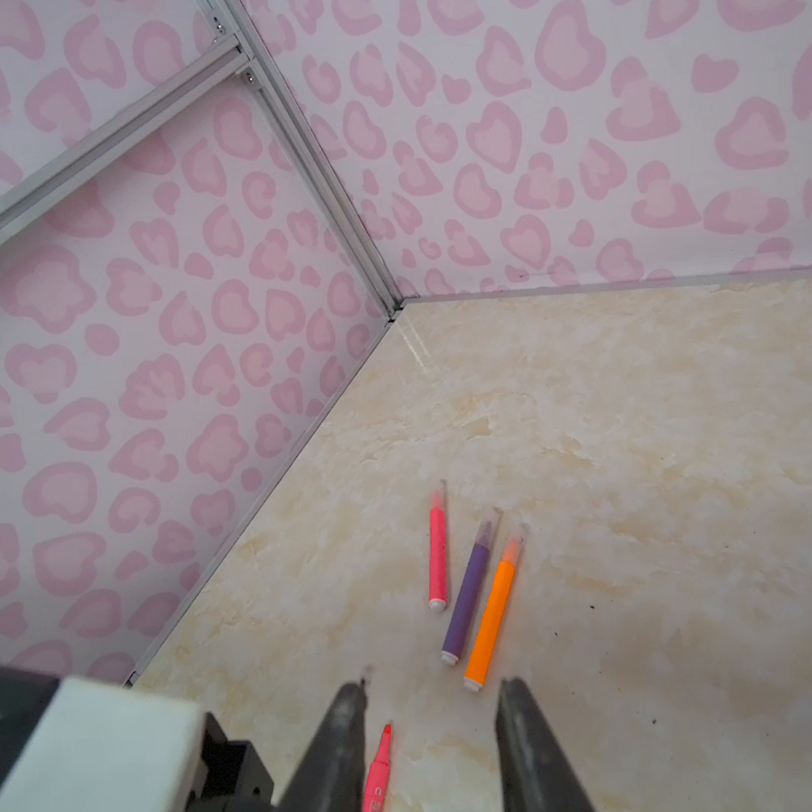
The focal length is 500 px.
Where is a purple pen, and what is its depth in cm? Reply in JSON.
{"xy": [468, 594], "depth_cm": 42.8}
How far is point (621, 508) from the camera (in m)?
0.43
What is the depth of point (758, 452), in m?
0.40
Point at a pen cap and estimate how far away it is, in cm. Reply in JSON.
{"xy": [518, 535], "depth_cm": 45.1}
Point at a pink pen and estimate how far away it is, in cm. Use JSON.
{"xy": [379, 770], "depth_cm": 37.4}
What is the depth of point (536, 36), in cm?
49.8
